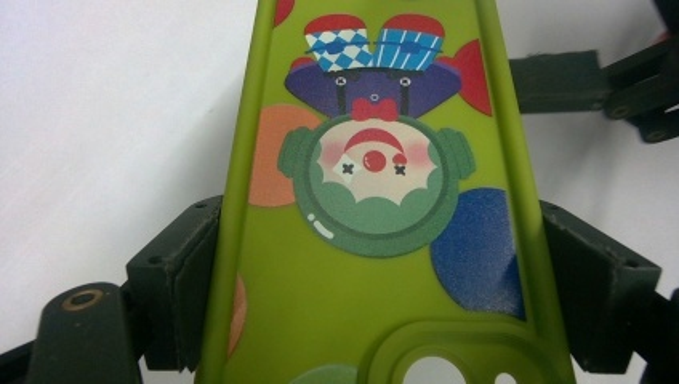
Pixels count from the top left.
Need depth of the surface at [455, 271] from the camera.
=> 7.1 cm.
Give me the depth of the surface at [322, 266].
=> 7.2 cm.
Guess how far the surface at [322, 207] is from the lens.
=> 7.6 cm.
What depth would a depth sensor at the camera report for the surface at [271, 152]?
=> 8.2 cm.
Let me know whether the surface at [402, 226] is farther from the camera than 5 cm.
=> Yes.
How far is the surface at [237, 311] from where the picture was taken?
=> 6.9 cm.
